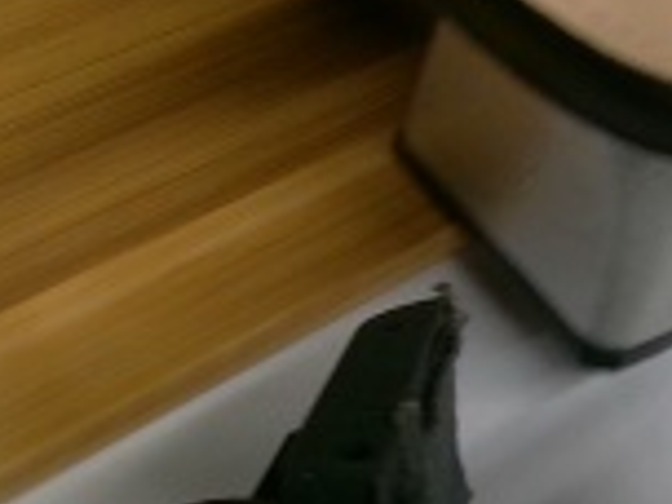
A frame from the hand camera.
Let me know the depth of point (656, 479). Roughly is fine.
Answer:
Approximately 5 in.
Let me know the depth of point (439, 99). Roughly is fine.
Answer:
Approximately 5 in.
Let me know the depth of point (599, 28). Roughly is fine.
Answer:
Approximately 4 in.
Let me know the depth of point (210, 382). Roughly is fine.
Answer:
Approximately 6 in.
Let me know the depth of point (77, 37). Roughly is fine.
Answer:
Approximately 7 in.
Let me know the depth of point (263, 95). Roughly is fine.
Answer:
Approximately 6 in.
